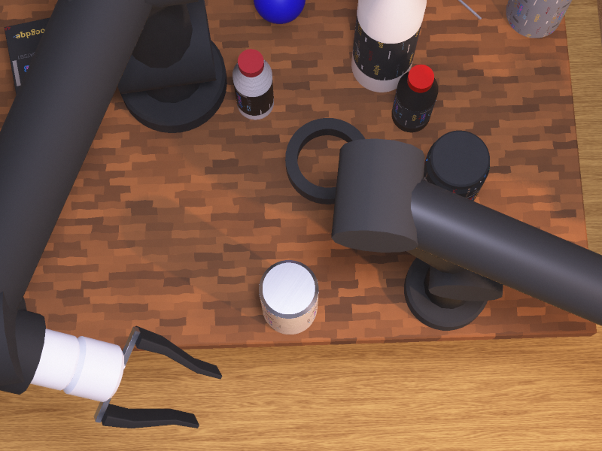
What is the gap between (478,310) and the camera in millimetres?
1286

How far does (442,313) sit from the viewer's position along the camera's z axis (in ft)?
4.215

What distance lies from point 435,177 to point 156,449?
89.3 cm

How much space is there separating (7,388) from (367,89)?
608 millimetres

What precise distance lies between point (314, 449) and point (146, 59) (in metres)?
0.915

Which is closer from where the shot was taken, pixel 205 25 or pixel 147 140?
pixel 205 25

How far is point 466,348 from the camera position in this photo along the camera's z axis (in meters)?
1.936

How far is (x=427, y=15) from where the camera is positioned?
1.419m

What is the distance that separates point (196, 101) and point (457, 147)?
0.336 metres

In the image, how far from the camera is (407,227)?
3.065 ft

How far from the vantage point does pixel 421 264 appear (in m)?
1.299

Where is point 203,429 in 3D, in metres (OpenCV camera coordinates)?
(-0.169, 0.355, 1.901)

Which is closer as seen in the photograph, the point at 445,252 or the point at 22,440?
the point at 445,252

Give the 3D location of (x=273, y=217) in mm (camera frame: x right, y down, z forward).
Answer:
(-34, -10, 1351)

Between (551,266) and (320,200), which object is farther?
(320,200)

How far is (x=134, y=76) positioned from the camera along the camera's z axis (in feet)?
4.059

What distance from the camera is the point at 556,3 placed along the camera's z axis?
4.292 ft
